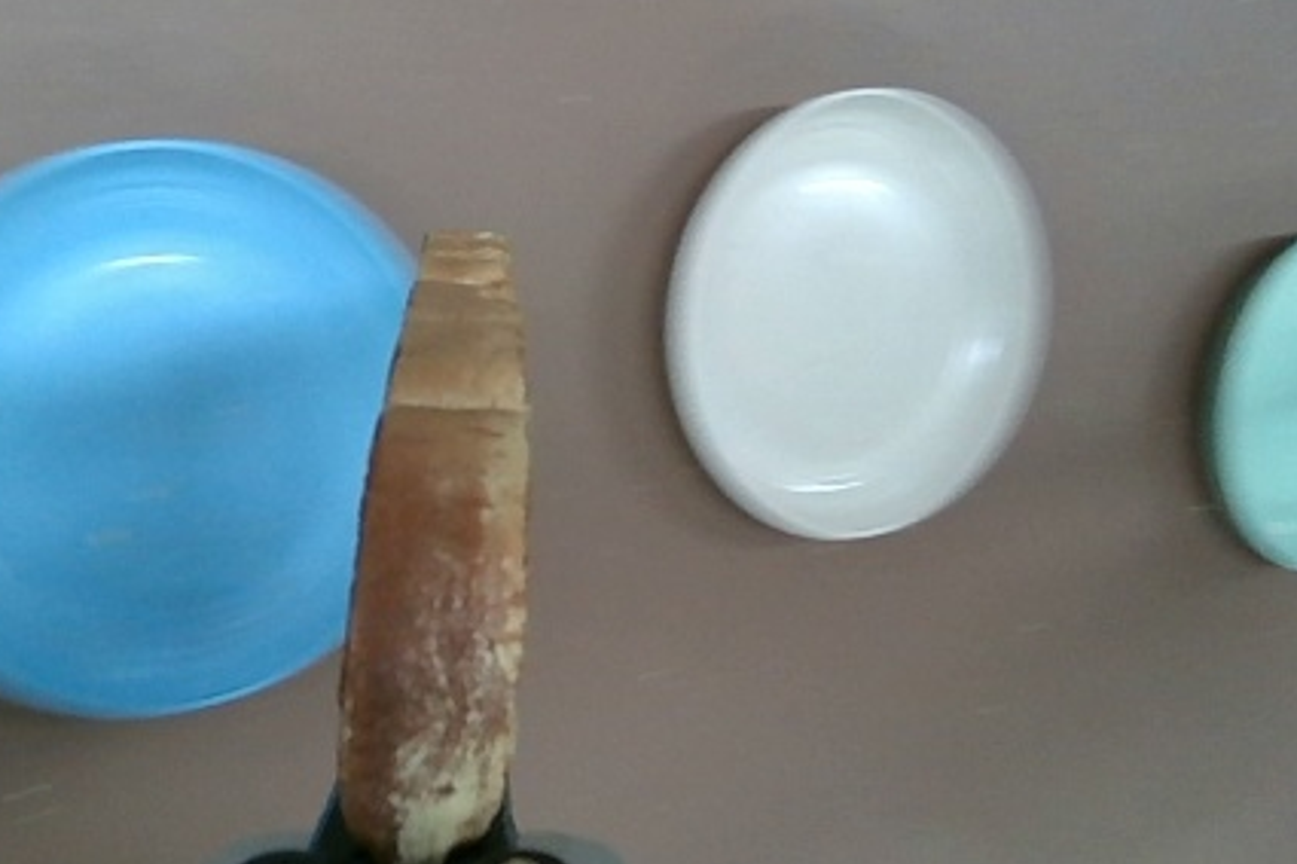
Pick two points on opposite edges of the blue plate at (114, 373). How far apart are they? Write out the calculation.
Real size ~ 19.7 cm
Opposite edges: (49, 709), (158, 142)
Apparent size = sqrt((158 - 49)**2 + (709 - 142)**2) = 577 px
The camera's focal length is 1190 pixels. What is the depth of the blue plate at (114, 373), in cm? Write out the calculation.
Distance from the camera = focal length * real size / apparent size = 1190 * 19.7 / 577 = 40.6 cm
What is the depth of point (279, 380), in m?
0.435
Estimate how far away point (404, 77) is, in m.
0.453
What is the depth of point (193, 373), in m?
0.423
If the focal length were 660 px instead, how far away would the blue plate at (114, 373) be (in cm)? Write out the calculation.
Distance from the camera = focal length * real size / apparent size = 660 * 19.7 / 577 = 22.5 cm
